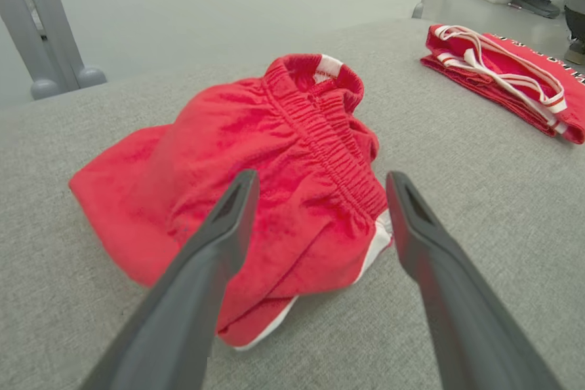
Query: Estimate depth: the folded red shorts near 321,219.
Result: 129 mm.
